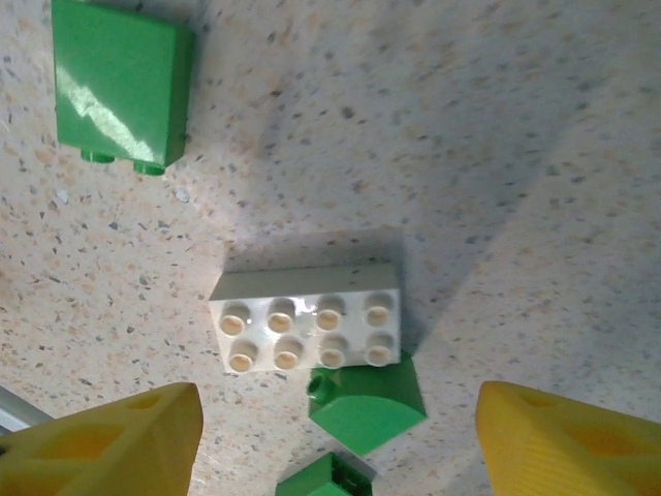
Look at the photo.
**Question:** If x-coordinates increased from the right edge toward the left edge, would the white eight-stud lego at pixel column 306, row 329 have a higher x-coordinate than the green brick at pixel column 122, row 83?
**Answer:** No.

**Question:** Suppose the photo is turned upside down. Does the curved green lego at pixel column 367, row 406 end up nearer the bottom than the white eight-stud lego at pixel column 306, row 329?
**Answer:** No.

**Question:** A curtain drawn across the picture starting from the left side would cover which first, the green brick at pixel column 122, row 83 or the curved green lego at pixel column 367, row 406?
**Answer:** The green brick.

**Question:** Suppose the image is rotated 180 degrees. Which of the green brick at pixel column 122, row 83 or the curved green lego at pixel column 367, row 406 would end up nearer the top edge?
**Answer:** The curved green lego.

